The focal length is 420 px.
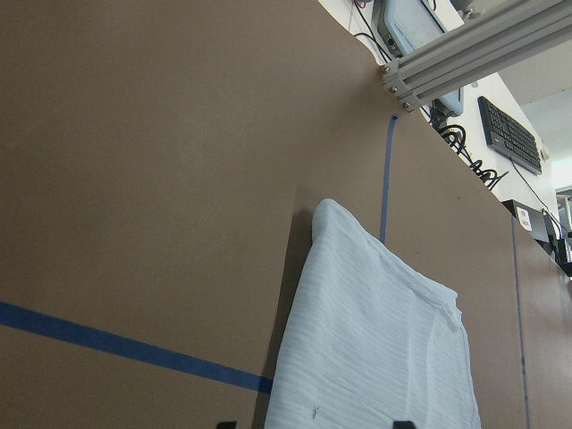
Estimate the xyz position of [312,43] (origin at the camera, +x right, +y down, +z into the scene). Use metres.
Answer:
(0.027, -0.184, 0.440)

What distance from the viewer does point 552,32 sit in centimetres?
41.2

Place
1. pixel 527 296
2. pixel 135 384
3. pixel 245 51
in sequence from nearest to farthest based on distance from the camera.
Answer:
pixel 135 384 → pixel 245 51 → pixel 527 296

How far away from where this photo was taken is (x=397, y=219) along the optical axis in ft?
1.57

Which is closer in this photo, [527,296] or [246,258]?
[246,258]

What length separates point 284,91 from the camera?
0.39 metres

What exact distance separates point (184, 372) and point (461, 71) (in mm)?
432

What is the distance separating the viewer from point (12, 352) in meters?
0.20

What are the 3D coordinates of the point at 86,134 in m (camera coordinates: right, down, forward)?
(-0.119, -0.049, 0.247)

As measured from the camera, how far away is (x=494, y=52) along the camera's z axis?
0.45 m

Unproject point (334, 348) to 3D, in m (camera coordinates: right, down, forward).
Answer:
(0.040, 0.108, 0.341)

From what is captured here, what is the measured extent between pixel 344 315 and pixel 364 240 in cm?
7.1

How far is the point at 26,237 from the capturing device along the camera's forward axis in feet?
0.70

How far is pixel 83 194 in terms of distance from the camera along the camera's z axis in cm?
23.8

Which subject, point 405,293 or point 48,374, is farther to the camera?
point 405,293

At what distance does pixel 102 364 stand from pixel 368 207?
0.990ft

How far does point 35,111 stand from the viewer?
9.05 inches

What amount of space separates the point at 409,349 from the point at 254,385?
0.662 ft

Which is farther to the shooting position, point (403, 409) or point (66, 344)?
point (403, 409)

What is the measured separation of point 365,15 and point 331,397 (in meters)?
0.69

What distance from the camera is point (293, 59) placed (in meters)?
0.41

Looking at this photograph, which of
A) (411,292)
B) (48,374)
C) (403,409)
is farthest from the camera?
(411,292)

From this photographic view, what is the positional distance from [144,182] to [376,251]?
228 mm
